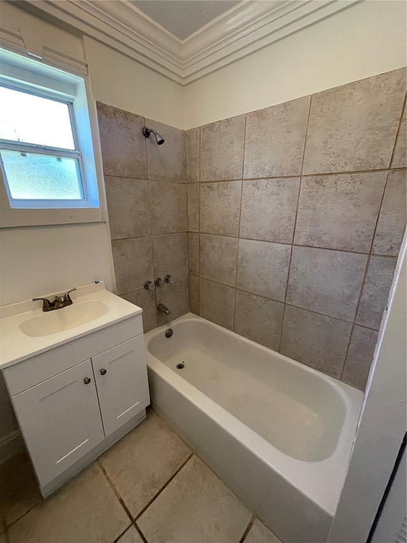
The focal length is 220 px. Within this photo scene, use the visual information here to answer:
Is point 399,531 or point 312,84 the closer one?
point 399,531

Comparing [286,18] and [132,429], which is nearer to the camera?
[286,18]

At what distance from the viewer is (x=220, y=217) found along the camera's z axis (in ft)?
5.28

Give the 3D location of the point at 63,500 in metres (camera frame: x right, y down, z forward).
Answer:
(-0.67, 1.10, 1.04)

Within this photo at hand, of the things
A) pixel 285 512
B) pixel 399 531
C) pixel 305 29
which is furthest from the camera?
pixel 305 29

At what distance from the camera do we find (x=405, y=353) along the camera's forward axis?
0.46 metres

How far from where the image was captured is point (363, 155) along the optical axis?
3.31 feet

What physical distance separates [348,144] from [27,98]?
163 centimetres

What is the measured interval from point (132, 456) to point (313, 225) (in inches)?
65.5

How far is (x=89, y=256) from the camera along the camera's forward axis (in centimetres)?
135

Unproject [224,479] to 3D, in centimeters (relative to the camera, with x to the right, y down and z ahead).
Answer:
(11, 107, 111)

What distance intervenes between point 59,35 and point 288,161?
130cm

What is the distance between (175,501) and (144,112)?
7.19 ft

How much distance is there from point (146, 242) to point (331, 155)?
1.23 meters

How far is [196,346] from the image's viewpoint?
6.51 ft

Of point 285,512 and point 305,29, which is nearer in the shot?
point 285,512

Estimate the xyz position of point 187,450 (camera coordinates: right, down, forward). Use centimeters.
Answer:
(-10, 105, 127)

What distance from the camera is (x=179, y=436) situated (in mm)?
1341

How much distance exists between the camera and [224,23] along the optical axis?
3.91 feet

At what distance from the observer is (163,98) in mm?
1483

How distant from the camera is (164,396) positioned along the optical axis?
52.6 inches

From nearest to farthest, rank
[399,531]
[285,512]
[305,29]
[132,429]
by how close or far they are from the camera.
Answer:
[399,531], [285,512], [305,29], [132,429]

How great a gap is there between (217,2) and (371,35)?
0.76 m
